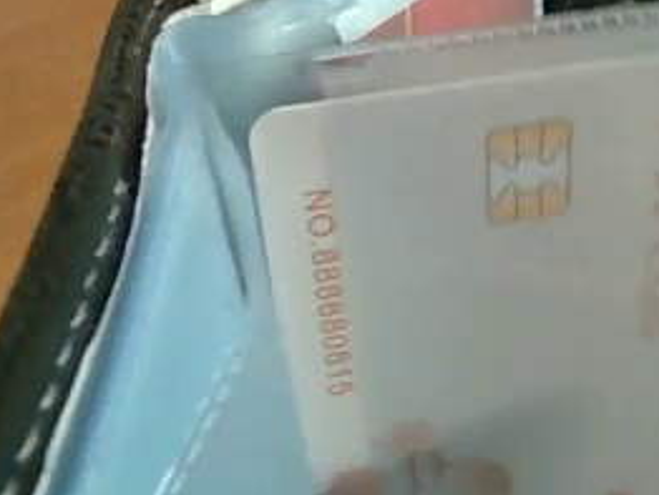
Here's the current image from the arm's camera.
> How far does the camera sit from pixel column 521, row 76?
8.5 cm
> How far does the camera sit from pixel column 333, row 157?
8.8 cm
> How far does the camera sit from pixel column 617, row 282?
9.9 cm
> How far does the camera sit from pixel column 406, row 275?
9.5 cm
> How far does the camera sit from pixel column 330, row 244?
9.2 cm
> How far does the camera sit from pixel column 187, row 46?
8.8 cm
